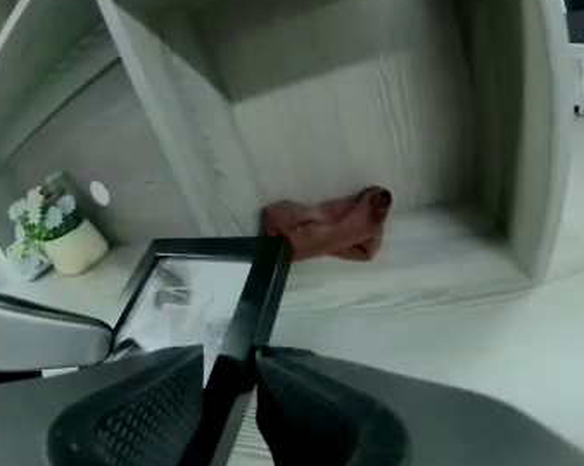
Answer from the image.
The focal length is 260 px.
1. Judging from the image, how far is the point at column 330, row 195 from the reddish cloth near column 329, row 220, in metres?
0.048 m.
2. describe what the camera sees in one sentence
A gripper holds a black-framed picture in front of a pale shelf unit with a crumpled reddish-brown cloth in one compartment and a small potted plant with white flowers off to the left.
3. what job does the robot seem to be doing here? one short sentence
It seems to be picking up or placing a picture frame at a shelf.
4. how about the reddish cloth near column 329, row 220, is it farther than 0.7 m from the camera
No.
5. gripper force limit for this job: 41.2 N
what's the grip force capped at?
41.2 N
6. how far away is the point at column 348, row 81 from the camera in this shot
(in metres)
0.242 m.
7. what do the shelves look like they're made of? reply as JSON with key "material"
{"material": "wood or wood-look board"}
